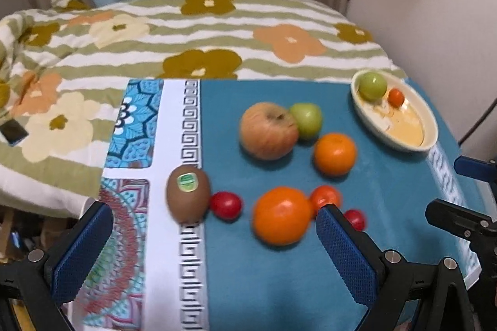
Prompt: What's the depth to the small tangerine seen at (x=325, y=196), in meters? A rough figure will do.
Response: 0.24 m

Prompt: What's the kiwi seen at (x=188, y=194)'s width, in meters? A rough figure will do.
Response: 0.05 m

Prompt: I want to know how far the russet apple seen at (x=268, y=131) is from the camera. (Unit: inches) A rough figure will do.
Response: 10 in

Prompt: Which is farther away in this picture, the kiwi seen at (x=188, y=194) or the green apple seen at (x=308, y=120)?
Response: the green apple

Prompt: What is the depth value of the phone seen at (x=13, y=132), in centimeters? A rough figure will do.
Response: 56 cm

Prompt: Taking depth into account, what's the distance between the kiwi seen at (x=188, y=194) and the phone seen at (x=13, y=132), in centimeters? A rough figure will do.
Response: 69 cm

